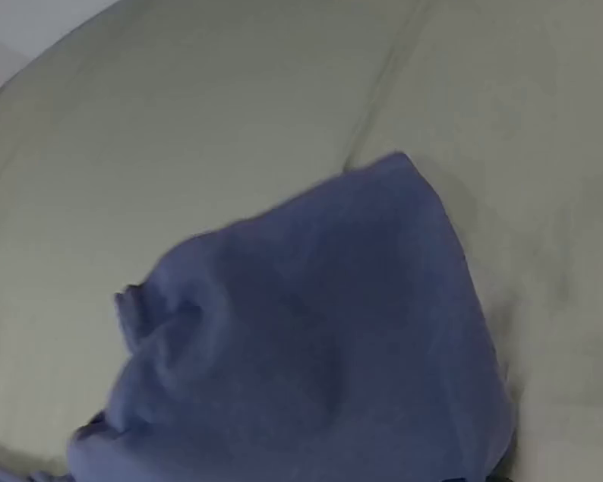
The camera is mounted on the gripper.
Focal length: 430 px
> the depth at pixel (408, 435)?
around 6 in
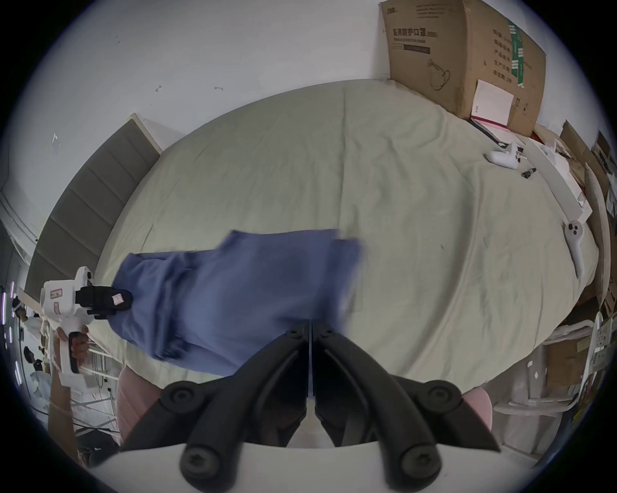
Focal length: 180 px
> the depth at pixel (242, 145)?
around 17 in
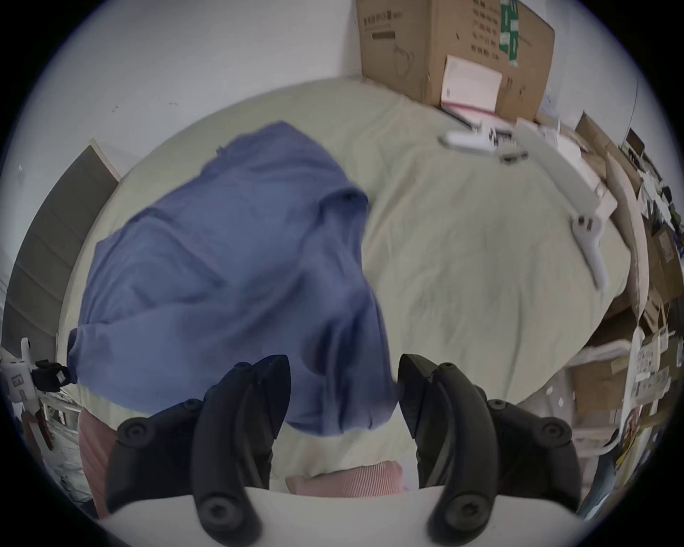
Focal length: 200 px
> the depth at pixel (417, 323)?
around 6 in
